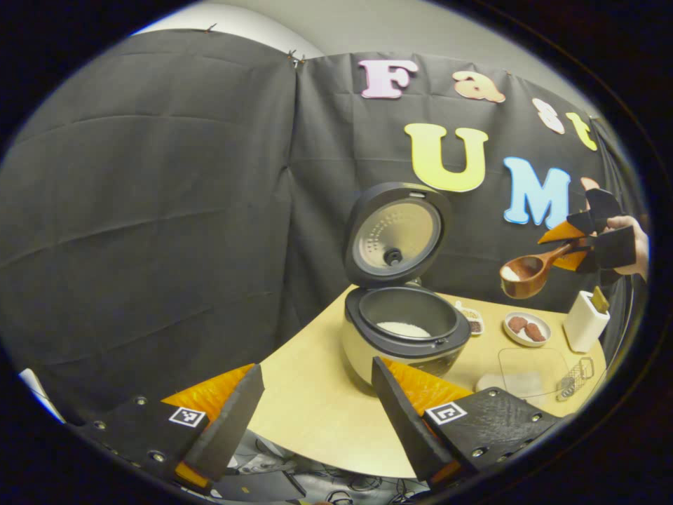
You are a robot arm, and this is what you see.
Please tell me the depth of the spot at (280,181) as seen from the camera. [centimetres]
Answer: ~100.0 centimetres
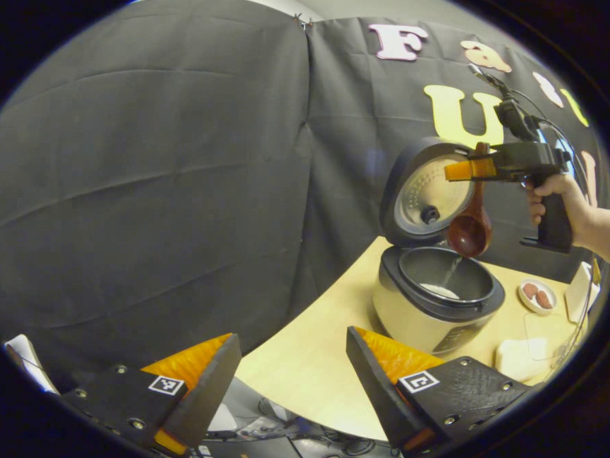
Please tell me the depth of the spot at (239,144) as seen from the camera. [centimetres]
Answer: ~72.2 centimetres
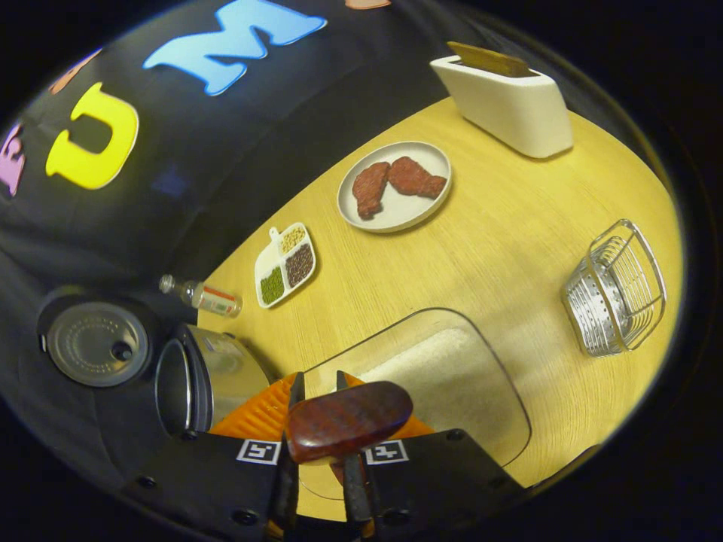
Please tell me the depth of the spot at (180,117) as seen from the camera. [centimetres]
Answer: ~31.4 centimetres
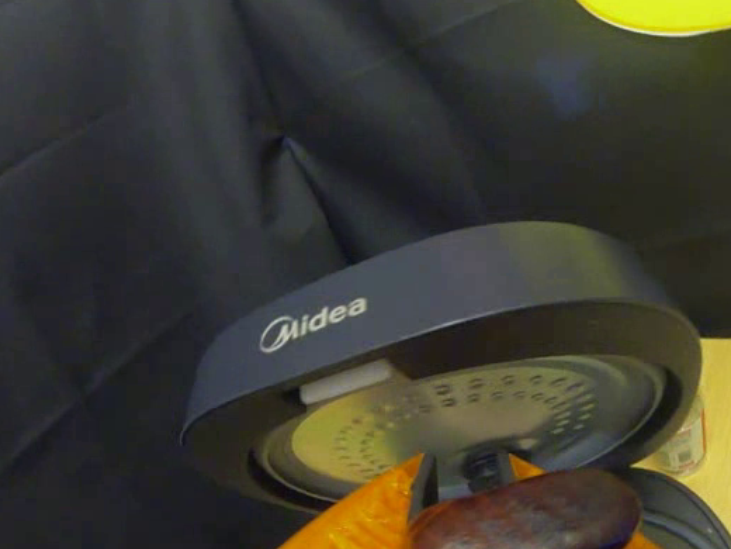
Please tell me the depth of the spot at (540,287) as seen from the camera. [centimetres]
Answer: ~10.5 centimetres
